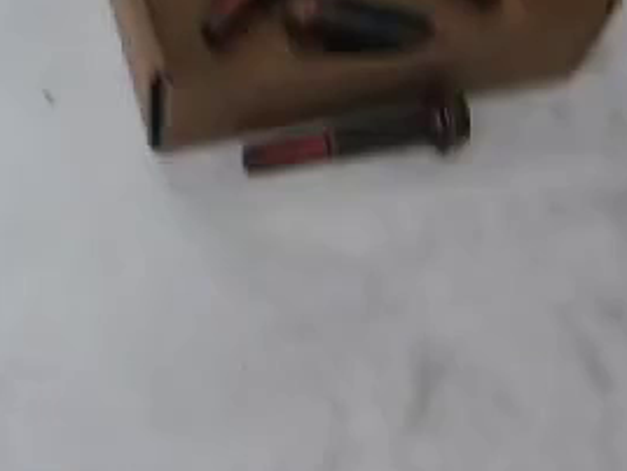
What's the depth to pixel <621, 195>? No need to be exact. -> The estimated depth of pixel <621, 195> from the camera is 40cm.
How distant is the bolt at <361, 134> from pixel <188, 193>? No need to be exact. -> The estimated distance from the bolt at <361, 134> to pixel <188, 193> is 6cm.
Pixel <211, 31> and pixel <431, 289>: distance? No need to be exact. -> The distance from pixel <211, 31> to pixel <431, 289> is 11cm.
